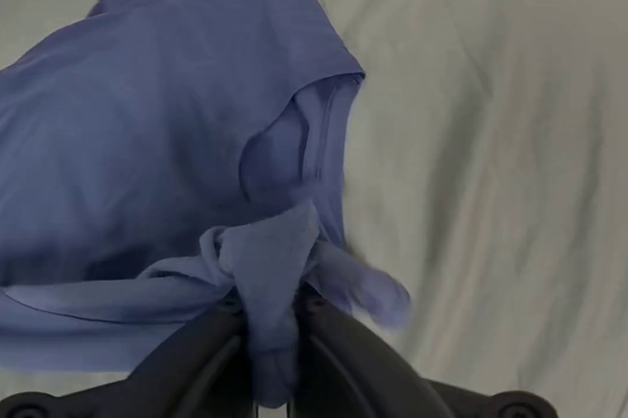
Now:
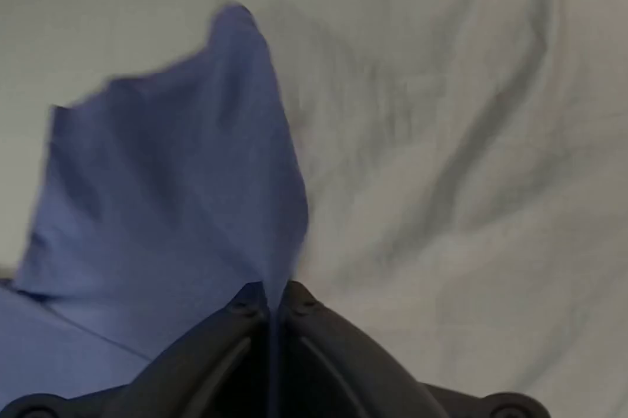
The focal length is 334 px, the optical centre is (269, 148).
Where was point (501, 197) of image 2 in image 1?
[397, 31]
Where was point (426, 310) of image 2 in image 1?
[353, 100]
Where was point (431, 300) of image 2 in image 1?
[355, 93]
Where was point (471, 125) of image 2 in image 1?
out of view
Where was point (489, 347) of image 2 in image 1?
[412, 124]
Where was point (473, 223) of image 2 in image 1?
[378, 47]
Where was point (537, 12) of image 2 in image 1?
out of view
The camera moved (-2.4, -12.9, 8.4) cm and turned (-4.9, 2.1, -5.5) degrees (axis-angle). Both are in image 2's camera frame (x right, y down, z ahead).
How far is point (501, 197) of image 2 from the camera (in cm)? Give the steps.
In image 1: (397, 31)
Lens distortion: too large to triangulate
Depth ≈ 15.1 cm
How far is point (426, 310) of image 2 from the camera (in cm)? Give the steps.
In image 1: (353, 100)
Lens distortion: too large to triangulate
Depth ≈ 14.2 cm
